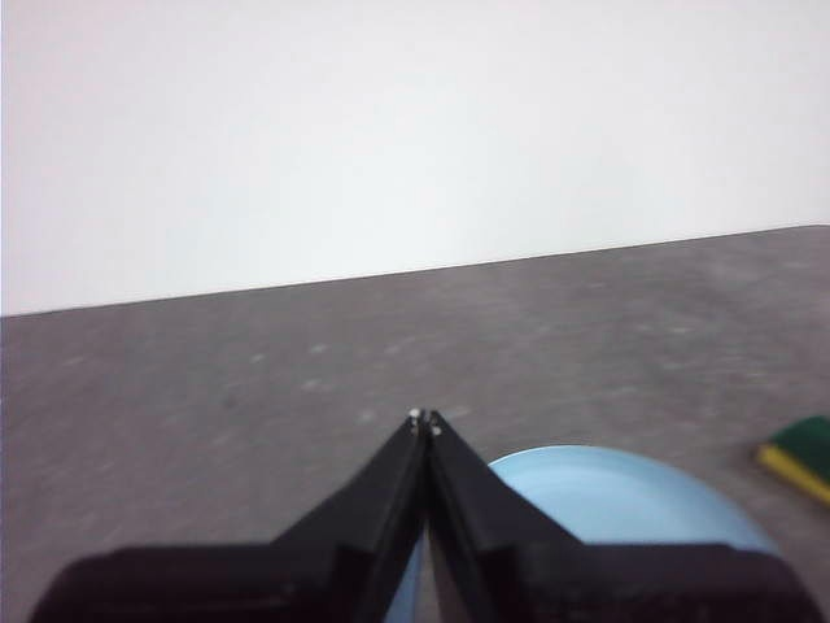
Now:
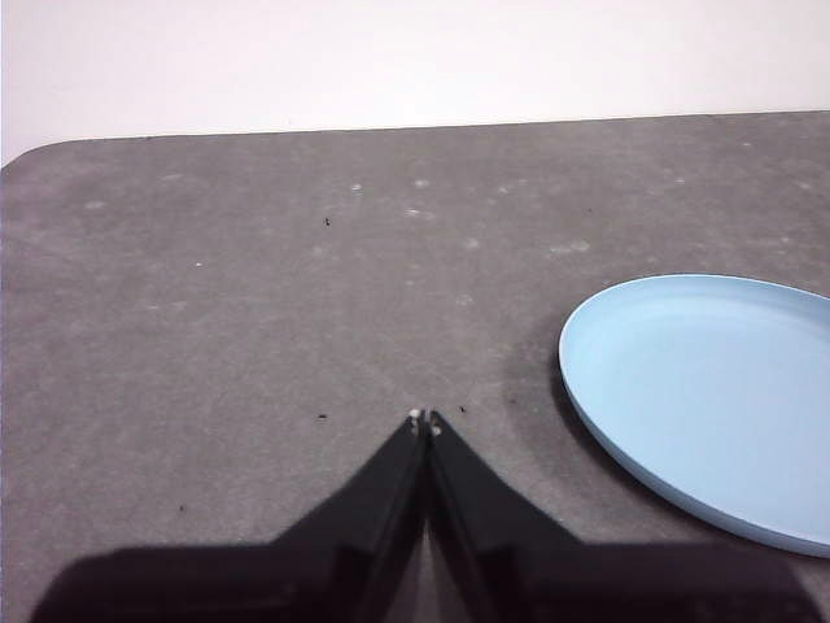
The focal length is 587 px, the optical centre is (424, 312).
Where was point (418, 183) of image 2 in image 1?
[314, 349]
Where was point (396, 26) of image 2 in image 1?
[287, 201]
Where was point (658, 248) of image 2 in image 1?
[525, 406]
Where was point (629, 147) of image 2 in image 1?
[500, 295]
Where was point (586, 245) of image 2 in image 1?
[466, 409]
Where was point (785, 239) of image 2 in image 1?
[628, 389]
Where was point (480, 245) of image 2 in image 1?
[373, 417]
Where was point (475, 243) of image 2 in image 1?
[369, 415]
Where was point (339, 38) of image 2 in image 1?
[234, 213]
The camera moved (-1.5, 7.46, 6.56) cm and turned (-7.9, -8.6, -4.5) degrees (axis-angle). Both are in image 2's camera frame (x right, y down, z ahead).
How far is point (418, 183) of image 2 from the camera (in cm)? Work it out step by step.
In image 1: (314, 349)
Lens distortion: small
With the camera's turn undone = (314, 349) rotated by (7.9, 8.6, 4.5) degrees = (404, 263)
Shift in y = 263 − 183 = 80 px
Pixels from centre = 263 − 312 = -49 px
Depth = (focal length × move down − pixels from centre × move ahead) / shift = (587 × 7.46 − (-49) × 6.56) / 80 = (4379.02 − (-321.44)) / 80 = 4700.46 / 80 = 58.8 cm
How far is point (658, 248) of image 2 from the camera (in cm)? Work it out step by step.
In image 1: (525, 406)
Lens distortion: small
With the camera's turn undone = (525, 406) rotated by (7.9, 8.6, 4.5) degrees = (612, 337)
Shift in y = 337 − 248 = 89 px
Pixels from centre = 337 − 312 = 25 px
Depth = (focal length × move down − pixels from centre × move ahead) / shift = (587 × 7.46 − 25 × 6.56) / 89 = (4379.02 − 164) / 89 = 4215.02 / 89 = 47.4 cm
